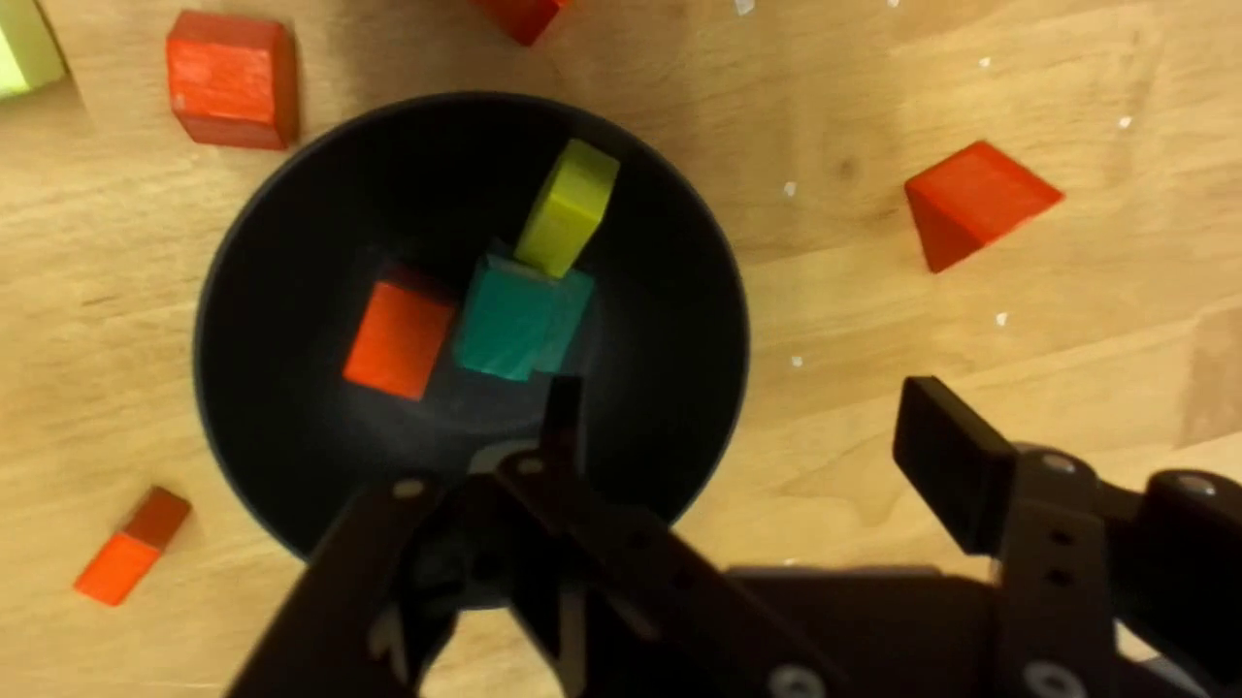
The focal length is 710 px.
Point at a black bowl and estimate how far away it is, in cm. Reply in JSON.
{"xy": [670, 426], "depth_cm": 27.2}
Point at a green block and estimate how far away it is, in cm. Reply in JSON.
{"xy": [510, 316], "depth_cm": 22.0}
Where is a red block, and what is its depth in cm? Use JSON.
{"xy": [398, 338], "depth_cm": 23.7}
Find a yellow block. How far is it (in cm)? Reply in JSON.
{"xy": [571, 205], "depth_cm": 21.6}
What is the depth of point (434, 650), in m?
0.110
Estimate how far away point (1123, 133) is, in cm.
32.4
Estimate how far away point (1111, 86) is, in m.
0.315
